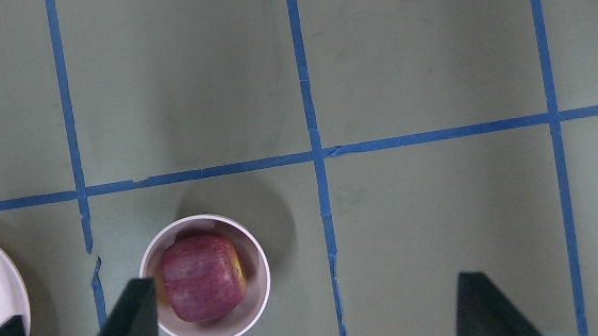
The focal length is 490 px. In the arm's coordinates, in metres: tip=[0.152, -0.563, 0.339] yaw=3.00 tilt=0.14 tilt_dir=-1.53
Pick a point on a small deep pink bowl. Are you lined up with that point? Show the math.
Small deep pink bowl: at (218, 331)
Where the gripper would land: (291, 178)
Gap right in the picture ≈ -0.070 m
Gap up in the picture ≈ -0.136 m
Picture right, in the arm's axes = (cos(yaw), sin(yaw)) = (cos(3.00), sin(3.00)) = (-0.990, 0.141)
Picture up, in the arm's axes = (-sin(yaw), cos(yaw)) = (-0.141, -0.990)
Move = gap right × picture right + gap up × picture up = -0.070 × (-0.990, 0.141) + (-0.136) × (-0.141, -0.990) = (0.088, 0.125) m
New position = tip + move = (0.152, -0.563) + (0.088, 0.125) = (0.240, -0.438) m
Distance to move = √(0.088² + 0.125²) = 0.153 m
Lined up (within 0.02 m)? 0.153 ≥ 0.02, so no
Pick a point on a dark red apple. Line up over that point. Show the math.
Dark red apple: at (204, 280)
Where the gripper would land: (291, 178)
Gap right in the picture ≈ -0.079 m
Gap up in the picture ≈ -0.083 m
Picture right, in the arm's axes = (cos(yaw), sin(yaw)) = (cos(3.00), sin(3.00)) = (-0.990, 0.141)
Picture up, in the arm's axes = (-sin(yaw), cos(yaw)) = (-0.141, -0.990)
Move = gap right × picture right + gap up × picture up = -0.079 × (-0.990, 0.141) + (-0.083) × (-0.141, -0.990) = (0.090, 0.071) m
New position = tip + move = (0.152, -0.563) + (0.090, 0.071) = (0.242, -0.492) m
Distance to move = √(0.090² + 0.071²) = 0.115 m
Lined up already (within 0.02 m)? 0.115 ≥ 0.02, so no
